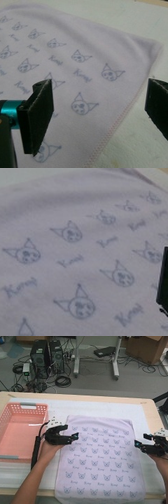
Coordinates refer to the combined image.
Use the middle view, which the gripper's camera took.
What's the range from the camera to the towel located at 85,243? 0.246 metres.
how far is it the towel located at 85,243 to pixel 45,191 0.089 metres.
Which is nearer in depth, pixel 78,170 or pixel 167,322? Pixel 167,322.
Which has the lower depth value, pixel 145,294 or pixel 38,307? Pixel 38,307.
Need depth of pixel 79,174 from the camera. 0.353 metres.
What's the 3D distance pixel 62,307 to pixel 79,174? 0.223 metres.
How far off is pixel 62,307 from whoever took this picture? 0.183 metres.
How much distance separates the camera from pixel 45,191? 0.293 metres.
